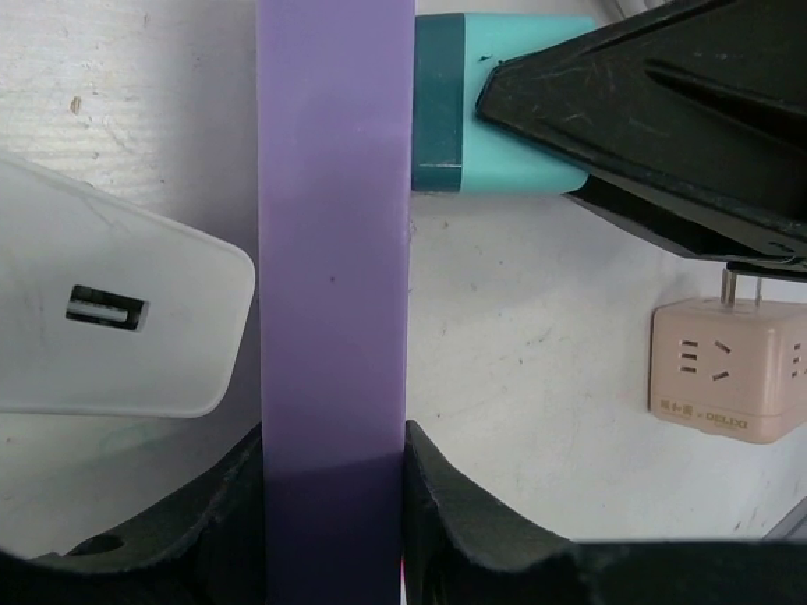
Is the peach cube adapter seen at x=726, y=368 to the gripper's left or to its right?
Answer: right
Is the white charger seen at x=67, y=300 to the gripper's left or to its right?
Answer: left
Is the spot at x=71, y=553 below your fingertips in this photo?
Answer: yes
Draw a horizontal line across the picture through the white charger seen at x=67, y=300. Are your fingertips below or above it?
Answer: below
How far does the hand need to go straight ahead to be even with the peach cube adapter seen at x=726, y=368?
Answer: 73 millimeters
